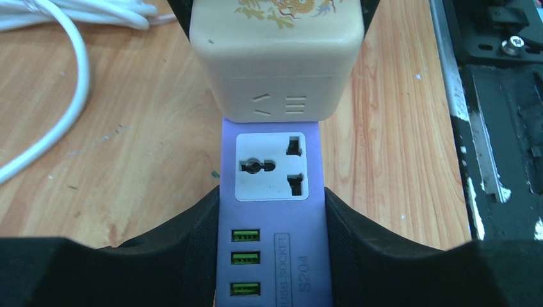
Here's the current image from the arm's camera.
- Give the depth of the purple socket strip at x=275, y=217 relative to the camera.
- 12.2 cm
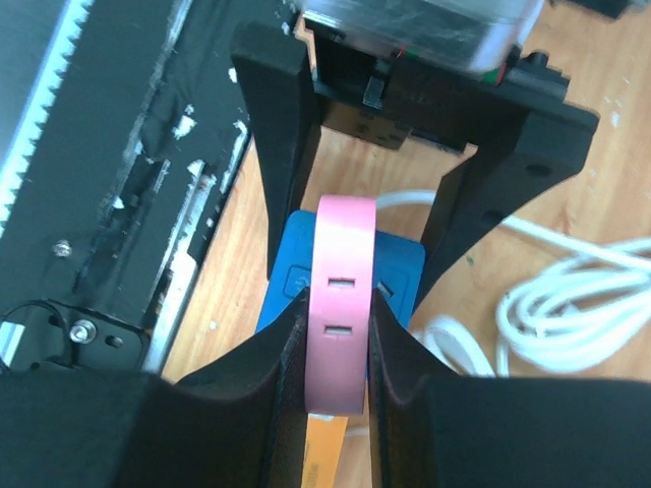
- Give the depth of the pink plug at x=342, y=244 relative to the camera.
- 11.8 cm
